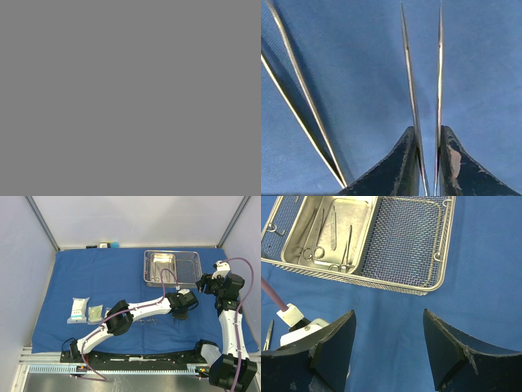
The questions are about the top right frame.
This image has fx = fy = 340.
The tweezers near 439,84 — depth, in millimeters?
153 mm
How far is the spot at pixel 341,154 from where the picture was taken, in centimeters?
16.0 cm
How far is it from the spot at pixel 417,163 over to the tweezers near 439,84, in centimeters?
5.2 cm
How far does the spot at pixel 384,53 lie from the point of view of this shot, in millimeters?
140 mm
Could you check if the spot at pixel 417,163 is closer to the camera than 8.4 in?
yes
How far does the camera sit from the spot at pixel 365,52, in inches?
5.5 in
